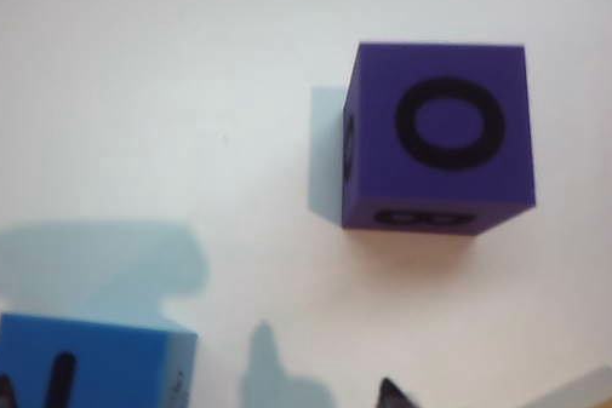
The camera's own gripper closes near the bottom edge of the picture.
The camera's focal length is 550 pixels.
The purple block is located 0.109 metres from the end effector's fingertips.
